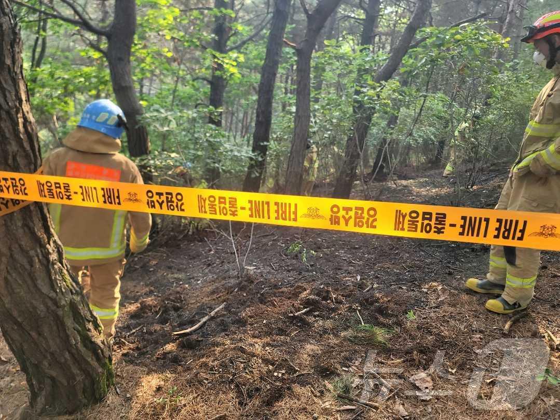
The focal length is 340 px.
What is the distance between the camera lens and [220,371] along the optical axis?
2316 millimetres

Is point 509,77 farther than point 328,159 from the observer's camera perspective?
No

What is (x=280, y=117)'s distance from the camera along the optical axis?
844 centimetres

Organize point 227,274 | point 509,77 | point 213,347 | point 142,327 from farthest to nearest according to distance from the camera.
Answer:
1. point 509,77
2. point 227,274
3. point 142,327
4. point 213,347

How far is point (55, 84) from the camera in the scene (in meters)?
6.75

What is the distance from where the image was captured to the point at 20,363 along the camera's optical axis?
2.08m

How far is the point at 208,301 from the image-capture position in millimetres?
3455

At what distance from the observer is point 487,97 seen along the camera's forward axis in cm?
537

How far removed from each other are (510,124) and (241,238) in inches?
184

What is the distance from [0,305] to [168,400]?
1119 mm

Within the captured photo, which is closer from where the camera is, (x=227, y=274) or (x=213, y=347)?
(x=213, y=347)

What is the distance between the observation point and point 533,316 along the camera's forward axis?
2.59m

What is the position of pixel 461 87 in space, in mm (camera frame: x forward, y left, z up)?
(4660, -2468, 1664)

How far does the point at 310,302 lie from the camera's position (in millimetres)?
3018

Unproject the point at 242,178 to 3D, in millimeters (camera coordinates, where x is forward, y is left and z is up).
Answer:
(6332, 699, 575)

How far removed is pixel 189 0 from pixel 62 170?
994 centimetres

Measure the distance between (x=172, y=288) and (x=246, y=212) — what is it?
236 cm

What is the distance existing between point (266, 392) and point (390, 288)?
5.32ft

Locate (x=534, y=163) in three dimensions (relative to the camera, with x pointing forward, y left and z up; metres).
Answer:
(2.45, -1.81, 0.33)

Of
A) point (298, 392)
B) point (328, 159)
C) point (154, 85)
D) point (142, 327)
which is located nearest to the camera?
point (298, 392)

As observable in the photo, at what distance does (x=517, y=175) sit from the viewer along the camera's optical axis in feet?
8.68

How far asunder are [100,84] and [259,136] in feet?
11.5

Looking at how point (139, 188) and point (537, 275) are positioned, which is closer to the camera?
point (139, 188)
